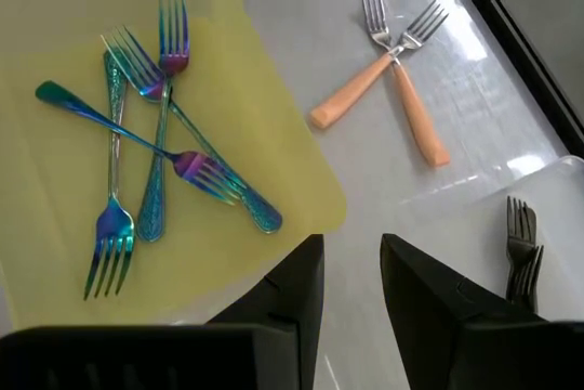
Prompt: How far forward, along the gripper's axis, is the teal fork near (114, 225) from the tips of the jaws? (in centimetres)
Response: 12.5 cm

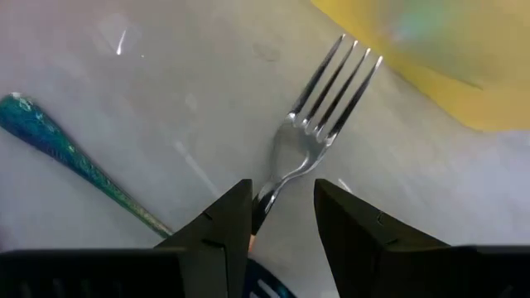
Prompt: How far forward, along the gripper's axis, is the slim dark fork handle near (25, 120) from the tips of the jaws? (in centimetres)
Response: 2.5 cm

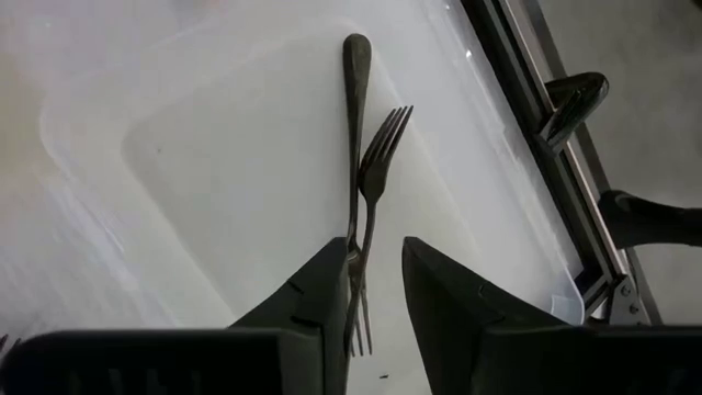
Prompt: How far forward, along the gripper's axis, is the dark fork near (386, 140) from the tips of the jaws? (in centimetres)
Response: 14.8 cm

